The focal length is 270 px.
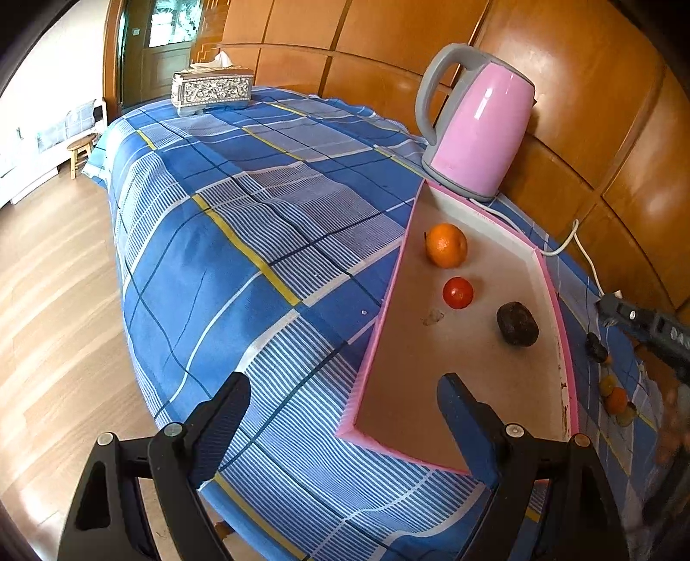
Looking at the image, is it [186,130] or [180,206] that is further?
[186,130]

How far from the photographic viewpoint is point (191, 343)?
0.582 ft

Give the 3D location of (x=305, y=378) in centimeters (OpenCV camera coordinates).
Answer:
(-2.2, 4.6, 15.1)

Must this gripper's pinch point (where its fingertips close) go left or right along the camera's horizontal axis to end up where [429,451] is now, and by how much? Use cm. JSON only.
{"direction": "right", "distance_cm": 5.1}

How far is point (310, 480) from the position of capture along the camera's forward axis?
0.155 m

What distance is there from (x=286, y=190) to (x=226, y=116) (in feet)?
1.089

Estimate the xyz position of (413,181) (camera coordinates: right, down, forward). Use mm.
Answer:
(104, -176, 352)

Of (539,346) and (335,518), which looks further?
(539,346)

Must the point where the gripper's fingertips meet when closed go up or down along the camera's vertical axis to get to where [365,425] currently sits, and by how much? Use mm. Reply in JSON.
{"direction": "down", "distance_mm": 34}

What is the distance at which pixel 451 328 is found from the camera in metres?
0.192

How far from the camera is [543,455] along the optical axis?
2.08 inches

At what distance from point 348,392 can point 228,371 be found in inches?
3.26

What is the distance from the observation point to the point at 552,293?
0.231 metres

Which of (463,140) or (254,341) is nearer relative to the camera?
(254,341)

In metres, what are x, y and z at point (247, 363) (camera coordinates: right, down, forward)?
(-0.061, 0.040, 0.158)

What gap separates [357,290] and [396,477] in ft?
0.424

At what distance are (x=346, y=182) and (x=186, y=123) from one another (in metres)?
0.341

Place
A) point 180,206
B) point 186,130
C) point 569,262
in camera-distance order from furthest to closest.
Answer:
point 569,262 > point 186,130 > point 180,206

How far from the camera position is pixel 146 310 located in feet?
0.647

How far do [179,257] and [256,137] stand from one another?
261 mm

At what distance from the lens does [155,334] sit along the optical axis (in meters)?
0.193

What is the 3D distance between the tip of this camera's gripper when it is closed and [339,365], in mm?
24

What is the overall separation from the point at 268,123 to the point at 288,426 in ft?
1.574

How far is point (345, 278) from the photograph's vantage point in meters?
0.195

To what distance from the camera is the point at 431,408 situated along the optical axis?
15.0 cm

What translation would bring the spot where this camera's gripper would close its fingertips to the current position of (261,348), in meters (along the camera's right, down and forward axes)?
(-0.051, -0.005, 0.027)

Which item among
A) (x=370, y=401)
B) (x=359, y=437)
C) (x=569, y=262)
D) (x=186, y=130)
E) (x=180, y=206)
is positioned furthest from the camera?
(x=569, y=262)
